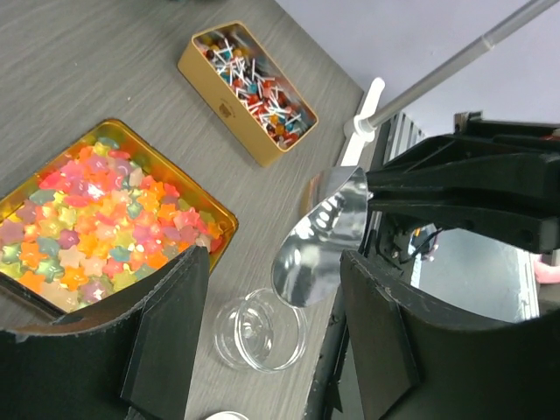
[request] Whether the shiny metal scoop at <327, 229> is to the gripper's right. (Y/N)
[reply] Y
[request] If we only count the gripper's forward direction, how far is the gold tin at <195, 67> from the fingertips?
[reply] 35.1 cm
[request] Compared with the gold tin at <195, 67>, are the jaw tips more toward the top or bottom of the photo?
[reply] bottom
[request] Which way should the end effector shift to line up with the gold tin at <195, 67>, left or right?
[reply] left
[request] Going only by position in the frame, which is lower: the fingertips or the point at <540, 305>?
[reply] the point at <540, 305>
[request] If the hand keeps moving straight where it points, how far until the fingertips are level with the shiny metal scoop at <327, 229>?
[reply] 4.0 cm
